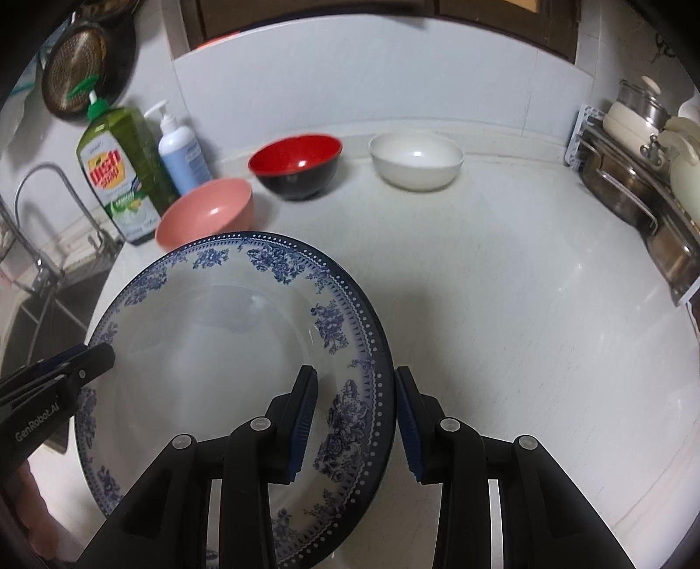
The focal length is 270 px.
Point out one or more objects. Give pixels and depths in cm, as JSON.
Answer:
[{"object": "white worktop", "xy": [503, 307], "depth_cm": 22.2}]

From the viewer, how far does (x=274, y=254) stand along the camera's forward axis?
158 millimetres

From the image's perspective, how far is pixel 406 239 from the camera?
0.908 ft

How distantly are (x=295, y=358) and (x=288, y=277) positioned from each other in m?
0.047

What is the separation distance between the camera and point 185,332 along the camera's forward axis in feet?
0.491

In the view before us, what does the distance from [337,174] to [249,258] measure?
0.260 meters

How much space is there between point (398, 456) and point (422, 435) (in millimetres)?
109

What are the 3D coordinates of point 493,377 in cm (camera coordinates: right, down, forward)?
(11.0, 6.0, 18.7)

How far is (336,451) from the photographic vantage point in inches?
3.94

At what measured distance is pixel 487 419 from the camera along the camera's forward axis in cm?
16.9

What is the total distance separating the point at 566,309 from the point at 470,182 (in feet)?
0.744

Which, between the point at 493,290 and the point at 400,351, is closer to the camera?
the point at 400,351

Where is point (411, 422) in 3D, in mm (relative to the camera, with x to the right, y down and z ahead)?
(19, 41, 83)

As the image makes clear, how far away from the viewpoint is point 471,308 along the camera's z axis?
0.735 feet

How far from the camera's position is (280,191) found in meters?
0.293

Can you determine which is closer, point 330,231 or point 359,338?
point 359,338

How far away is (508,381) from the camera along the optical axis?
184 mm

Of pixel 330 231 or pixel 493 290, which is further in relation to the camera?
pixel 330 231
